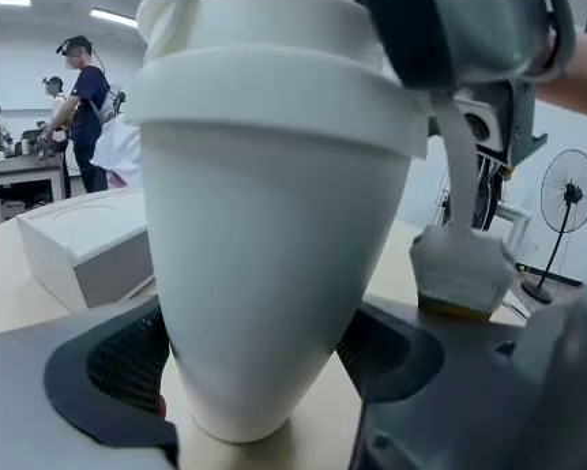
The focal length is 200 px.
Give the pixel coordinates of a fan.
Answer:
[565,192]

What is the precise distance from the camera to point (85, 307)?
0.425ft

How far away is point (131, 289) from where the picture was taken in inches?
7.12

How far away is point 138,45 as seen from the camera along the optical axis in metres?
2.558

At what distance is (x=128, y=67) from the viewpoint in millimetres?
2644

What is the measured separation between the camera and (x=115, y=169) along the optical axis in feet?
2.335

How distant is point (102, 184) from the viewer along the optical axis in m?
0.728

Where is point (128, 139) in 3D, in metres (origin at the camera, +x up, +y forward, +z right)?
(0.458, 0.745, -0.817)

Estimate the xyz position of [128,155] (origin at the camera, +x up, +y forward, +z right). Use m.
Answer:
(0.369, 0.756, -0.804)

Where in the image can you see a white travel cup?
[278,232]

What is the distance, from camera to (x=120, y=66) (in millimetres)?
2473

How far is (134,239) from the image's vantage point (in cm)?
17.4
